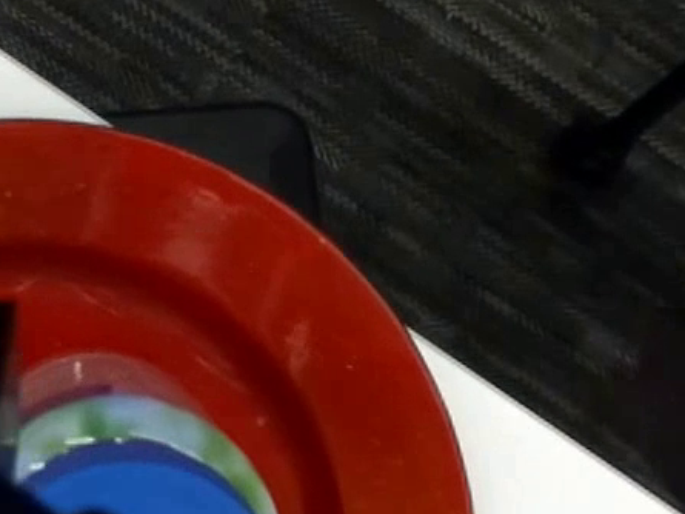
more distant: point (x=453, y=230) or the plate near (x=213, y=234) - point (x=453, y=230)
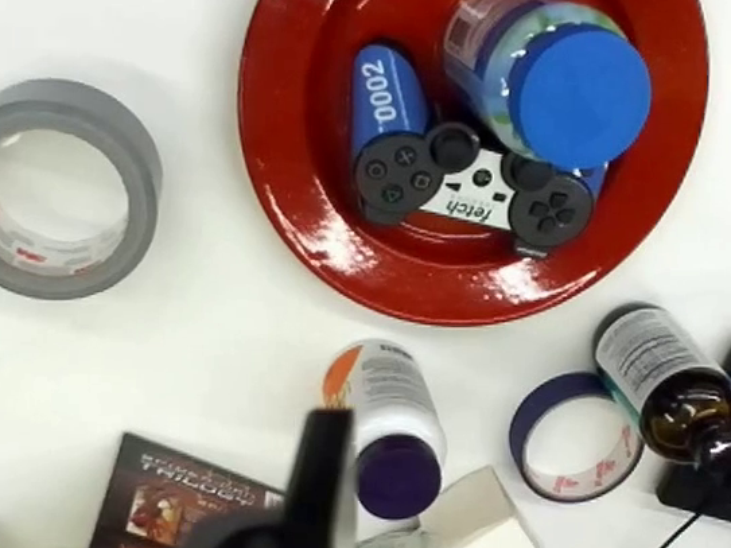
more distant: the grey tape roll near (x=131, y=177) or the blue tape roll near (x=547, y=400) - the blue tape roll
